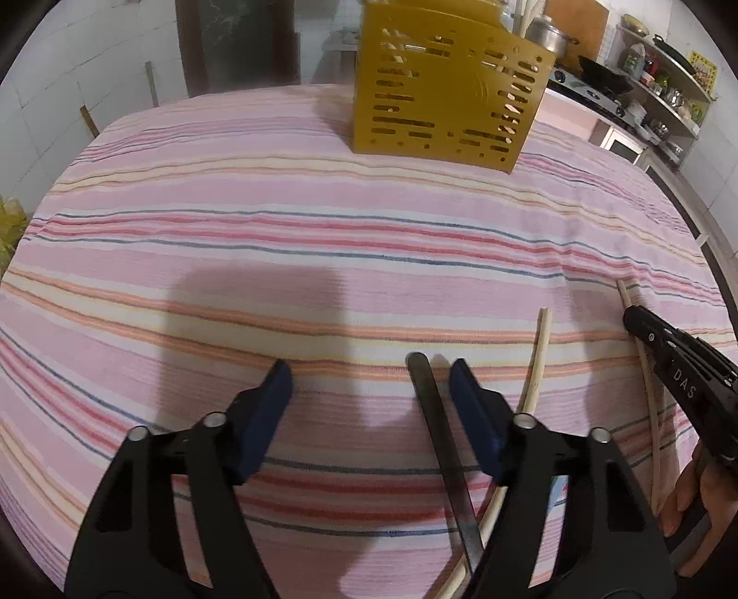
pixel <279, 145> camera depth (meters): 0.212
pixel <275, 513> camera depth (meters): 0.084
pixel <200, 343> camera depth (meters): 0.120
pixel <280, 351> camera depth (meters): 0.123
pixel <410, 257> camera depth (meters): 0.158
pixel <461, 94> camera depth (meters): 0.170
